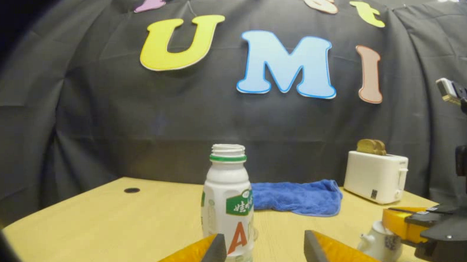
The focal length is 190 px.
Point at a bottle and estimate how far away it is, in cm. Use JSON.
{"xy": [226, 195], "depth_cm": 19.4}
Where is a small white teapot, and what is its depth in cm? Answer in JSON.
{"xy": [381, 246], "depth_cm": 20.7}
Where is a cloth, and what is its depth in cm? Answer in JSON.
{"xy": [310, 199], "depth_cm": 52.1}
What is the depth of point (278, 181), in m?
0.672
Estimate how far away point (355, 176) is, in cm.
61.7
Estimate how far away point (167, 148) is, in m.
0.638
